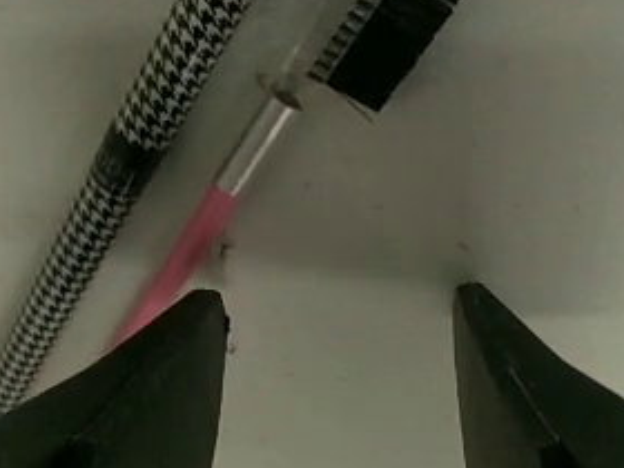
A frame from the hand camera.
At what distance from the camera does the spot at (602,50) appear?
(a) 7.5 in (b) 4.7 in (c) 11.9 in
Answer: b
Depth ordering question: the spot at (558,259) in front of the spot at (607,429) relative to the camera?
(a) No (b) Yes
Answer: a
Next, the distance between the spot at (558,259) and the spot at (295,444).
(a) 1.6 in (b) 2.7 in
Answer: b
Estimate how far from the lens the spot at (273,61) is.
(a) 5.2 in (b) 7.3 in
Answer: a
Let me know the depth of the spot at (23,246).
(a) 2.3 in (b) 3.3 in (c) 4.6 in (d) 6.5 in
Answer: d
